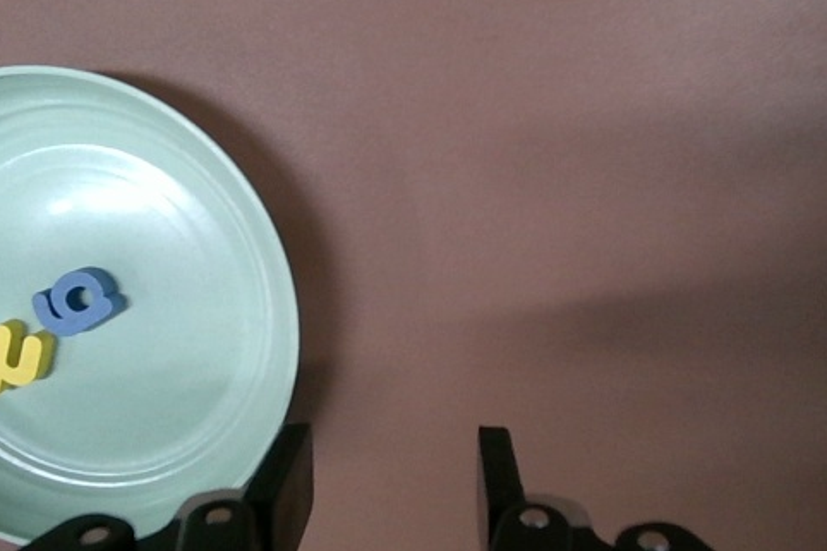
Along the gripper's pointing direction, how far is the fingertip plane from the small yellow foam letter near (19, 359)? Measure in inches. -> 4.8 inches
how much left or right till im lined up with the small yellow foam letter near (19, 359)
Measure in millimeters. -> Left: 171 millimeters
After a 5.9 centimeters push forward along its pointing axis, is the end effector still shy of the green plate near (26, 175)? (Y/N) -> Y
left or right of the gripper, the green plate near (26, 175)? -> Left
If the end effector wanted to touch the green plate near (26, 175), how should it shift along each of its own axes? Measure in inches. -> Left: 6.3 inches, up: 2.9 inches and forward: 4.7 inches
